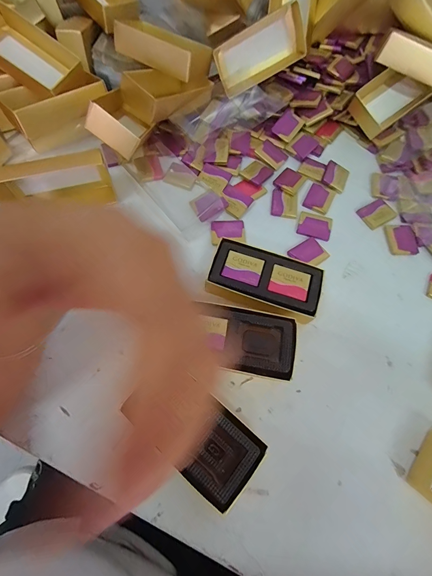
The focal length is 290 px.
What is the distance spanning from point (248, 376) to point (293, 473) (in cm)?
9.0

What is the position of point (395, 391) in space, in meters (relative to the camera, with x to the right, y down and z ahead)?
(0.176, 0.102, 0.287)

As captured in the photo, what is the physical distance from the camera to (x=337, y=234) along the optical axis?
357mm

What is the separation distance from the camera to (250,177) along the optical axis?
14.85 inches

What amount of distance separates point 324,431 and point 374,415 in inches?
2.07

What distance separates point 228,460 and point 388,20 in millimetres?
590

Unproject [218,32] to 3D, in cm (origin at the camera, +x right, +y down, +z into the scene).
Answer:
(0.4, -36.6, 41.9)

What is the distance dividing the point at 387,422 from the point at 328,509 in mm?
95

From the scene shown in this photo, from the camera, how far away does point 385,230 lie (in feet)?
1.180

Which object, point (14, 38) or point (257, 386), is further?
point (14, 38)

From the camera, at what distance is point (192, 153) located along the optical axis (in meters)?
0.391

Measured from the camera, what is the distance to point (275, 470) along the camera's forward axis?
25.8cm

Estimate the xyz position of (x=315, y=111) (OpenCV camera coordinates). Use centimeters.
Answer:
(14.0, -24.8, 40.9)

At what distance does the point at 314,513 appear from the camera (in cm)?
24.8

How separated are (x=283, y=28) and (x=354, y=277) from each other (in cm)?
34.7

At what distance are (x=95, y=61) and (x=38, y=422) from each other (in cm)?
45.1

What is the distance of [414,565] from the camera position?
23.5 centimetres

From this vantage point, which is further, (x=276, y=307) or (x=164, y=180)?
(x=164, y=180)

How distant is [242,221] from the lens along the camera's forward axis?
1.169ft

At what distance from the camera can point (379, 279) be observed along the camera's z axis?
33.7 centimetres

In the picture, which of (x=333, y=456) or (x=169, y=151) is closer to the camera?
(x=333, y=456)
